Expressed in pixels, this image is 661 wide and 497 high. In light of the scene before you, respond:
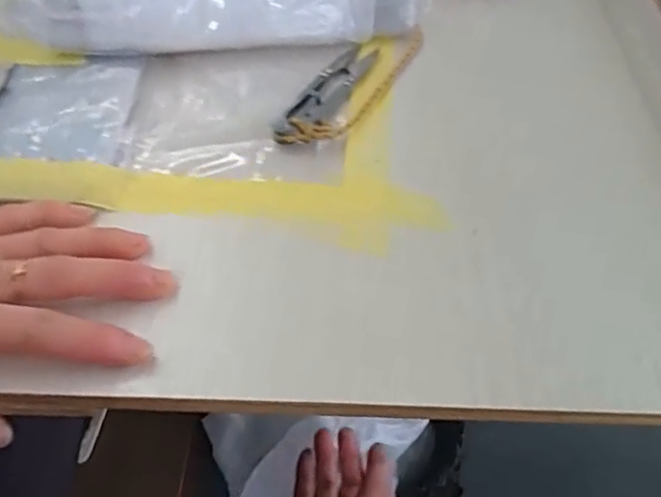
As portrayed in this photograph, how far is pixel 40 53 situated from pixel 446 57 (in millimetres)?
253

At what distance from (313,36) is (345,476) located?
11.70 inches

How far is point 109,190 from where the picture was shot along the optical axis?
12.40 inches

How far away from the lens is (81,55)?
367mm

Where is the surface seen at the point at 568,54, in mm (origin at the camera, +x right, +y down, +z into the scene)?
(157, -128, 421)

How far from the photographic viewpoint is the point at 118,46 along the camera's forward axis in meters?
0.370

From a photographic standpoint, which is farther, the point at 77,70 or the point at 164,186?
the point at 77,70

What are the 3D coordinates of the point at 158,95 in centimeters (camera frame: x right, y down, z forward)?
(-9.7, -8.7, 36.1)

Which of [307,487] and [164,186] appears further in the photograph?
[307,487]

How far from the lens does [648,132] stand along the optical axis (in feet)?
1.224

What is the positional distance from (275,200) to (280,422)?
0.550 m

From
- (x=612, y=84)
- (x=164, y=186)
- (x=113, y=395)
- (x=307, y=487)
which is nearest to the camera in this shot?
(x=113, y=395)

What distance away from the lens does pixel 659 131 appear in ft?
1.217

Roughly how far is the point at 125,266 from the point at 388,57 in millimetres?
212

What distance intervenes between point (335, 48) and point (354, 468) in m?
0.286

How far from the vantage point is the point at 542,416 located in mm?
263

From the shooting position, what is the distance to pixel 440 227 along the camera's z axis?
318 millimetres

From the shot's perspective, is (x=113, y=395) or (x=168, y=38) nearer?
(x=113, y=395)

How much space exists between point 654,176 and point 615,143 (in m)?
0.033

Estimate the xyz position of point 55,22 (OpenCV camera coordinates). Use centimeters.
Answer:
(-15.5, -12.7, 35.9)

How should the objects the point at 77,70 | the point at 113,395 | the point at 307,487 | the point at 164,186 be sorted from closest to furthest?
1. the point at 113,395
2. the point at 164,186
3. the point at 77,70
4. the point at 307,487

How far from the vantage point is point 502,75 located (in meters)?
0.421

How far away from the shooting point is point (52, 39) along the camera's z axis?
14.29 inches
